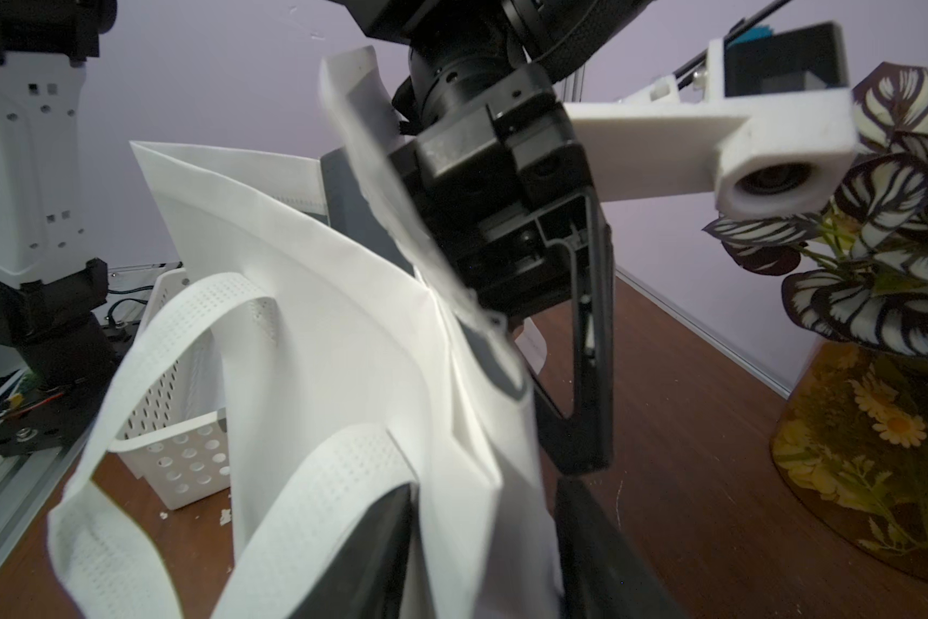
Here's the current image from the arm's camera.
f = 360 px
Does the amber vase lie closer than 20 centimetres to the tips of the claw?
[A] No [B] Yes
[A]

